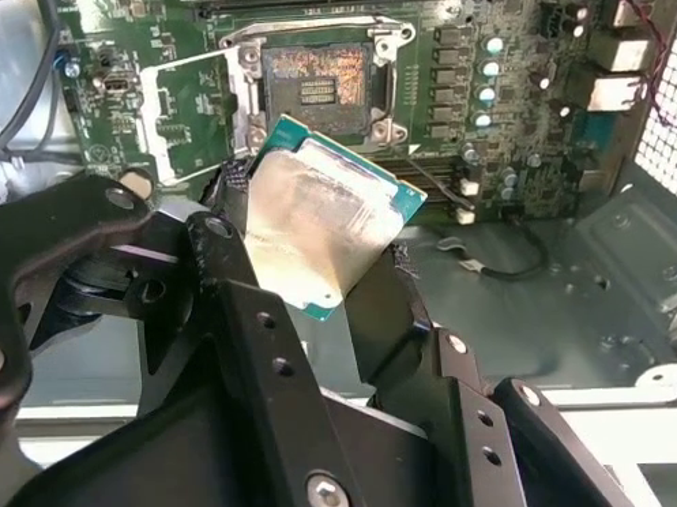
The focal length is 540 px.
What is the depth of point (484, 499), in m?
0.07
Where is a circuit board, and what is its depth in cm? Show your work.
Pixel: (467, 56)
Opposite edges: (63, 81), (639, 81)
Size in the image = 639 - 63 = 576 px
Physical size: about 30.1 cm
Depth = focal length * physical size / size in the image = 540 * 30.1 / 576 = 28.2 cm
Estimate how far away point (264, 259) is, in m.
0.15
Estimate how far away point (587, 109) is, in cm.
27.5
